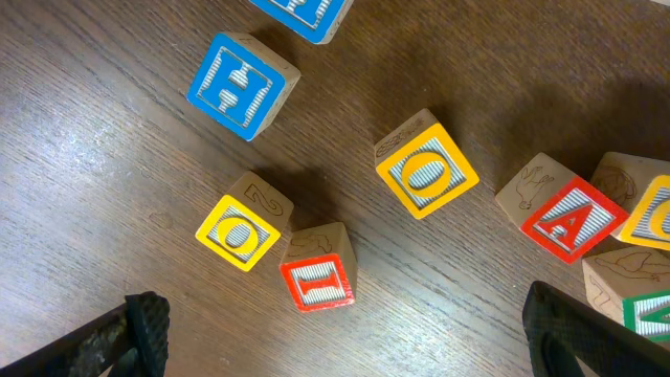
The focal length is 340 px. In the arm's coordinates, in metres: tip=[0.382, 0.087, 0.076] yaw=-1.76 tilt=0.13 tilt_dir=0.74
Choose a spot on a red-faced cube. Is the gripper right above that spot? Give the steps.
Red-faced cube: at (319, 266)
Going straight down, the gripper lands at: (351, 195)
Offset right in the image ≈ -0.012 m
Offset up in the image ≈ -0.024 m
Image right, in the arm's axes = (cos(yaw), sin(yaw)) = (cos(-1.76), sin(-1.76)) = (-0.188, -0.982)
Image up, in the arm's axes = (-sin(yaw), cos(yaw)) = (0.982, -0.188)
Move = offset right · image right + offset up · image up = -0.012 · (-0.188, -0.982) + (-0.024) · (0.982, -0.188) = (-0.021, 0.016) m
Goal = tip + move = (0.382, 0.087) + (-0.021, 0.016) = (0.361, 0.103) m
Distance to move = √((-0.021)² + 0.016²) = 0.026 m
Lined up (within 0.02 m)? 0.026 ≥ 0.02, so no
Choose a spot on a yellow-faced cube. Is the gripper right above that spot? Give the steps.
Yellow-faced cube: at (424, 169)
Going straight down, the gripper lands at: (351, 195)
Offset right in the image ≈ 0.030 m
Offset up in the image ≈ 0.025 m
Image right, in the arm's axes = (cos(yaw), sin(yaw)) = (cos(-1.76), sin(-1.76)) = (-0.188, -0.982)
Image up, in the arm's axes = (-sin(yaw), cos(yaw)) = (0.982, -0.188)
Move = offset right · image right + offset up · image up = 0.030 · (-0.188, -0.982) + 0.025 · (0.982, -0.188) = (0.019, -0.034) m
Goal = tip + move = (0.382, 0.087) + (0.019, -0.034) = (0.401, 0.053) m
Distance to move = √(0.019² + (-0.034)²) = 0.039 m
Lined up (within 0.02 m)? 0.039 ≥ 0.02, so no
